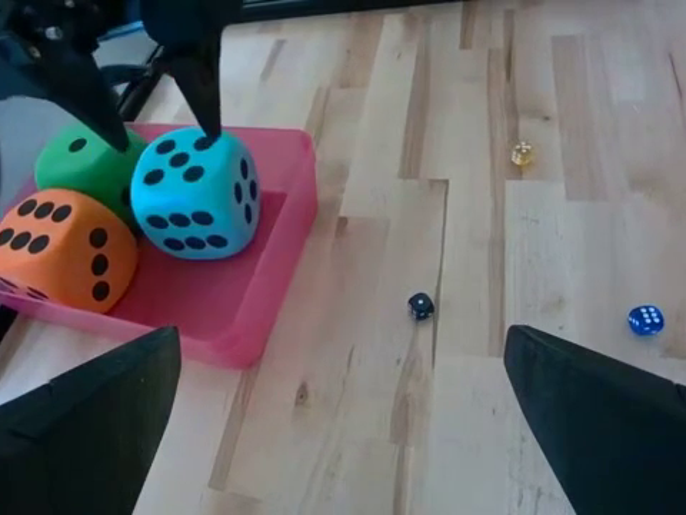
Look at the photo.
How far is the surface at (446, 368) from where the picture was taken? 30.8 cm
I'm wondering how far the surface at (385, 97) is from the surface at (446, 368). 28.6 cm
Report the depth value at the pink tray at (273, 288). 33.1 cm
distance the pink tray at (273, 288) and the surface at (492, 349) 15.3 cm
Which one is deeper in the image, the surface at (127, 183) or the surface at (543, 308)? the surface at (127, 183)
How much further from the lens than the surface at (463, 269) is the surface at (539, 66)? 11.5 cm
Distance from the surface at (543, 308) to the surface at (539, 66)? 26.5 cm
